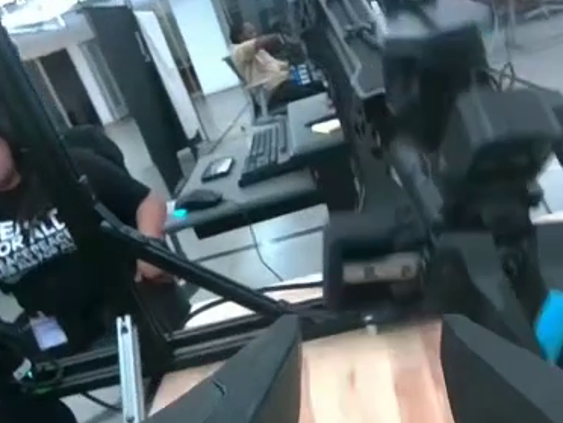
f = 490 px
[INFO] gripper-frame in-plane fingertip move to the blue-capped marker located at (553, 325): 9.1 cm right, 5.3 cm down
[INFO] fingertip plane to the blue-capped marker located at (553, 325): 9.5 cm
